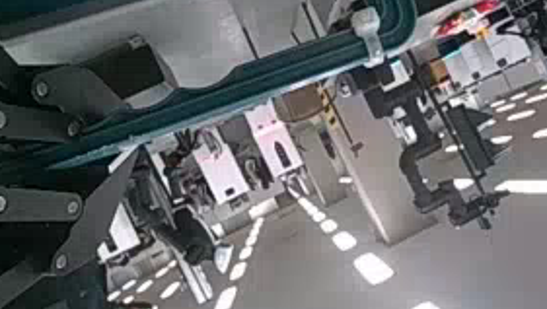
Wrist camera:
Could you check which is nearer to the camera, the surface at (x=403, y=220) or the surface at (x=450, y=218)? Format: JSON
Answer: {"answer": "surface at (x=450, y=218)"}
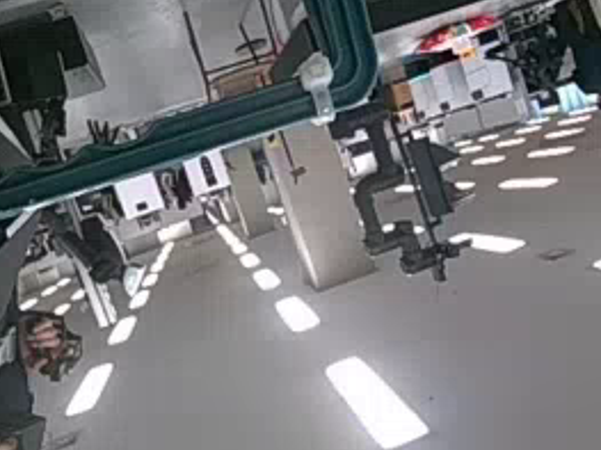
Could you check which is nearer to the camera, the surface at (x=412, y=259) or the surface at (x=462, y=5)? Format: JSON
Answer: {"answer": "surface at (x=462, y=5)"}
